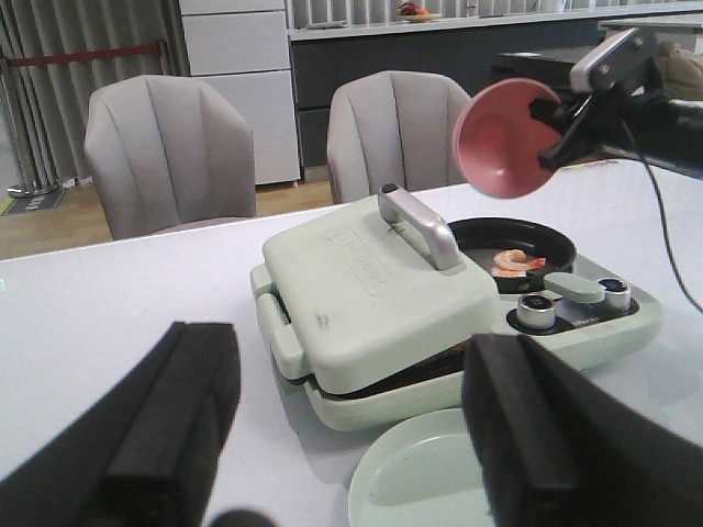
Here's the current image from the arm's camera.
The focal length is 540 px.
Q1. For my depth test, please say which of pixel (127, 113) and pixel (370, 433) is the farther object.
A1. pixel (127, 113)

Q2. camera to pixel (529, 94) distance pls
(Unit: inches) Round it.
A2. approx. 23 inches

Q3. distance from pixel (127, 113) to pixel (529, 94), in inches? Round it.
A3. approx. 54 inches

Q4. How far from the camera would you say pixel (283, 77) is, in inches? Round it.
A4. approx. 128 inches

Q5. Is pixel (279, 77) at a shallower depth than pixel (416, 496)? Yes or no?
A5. no

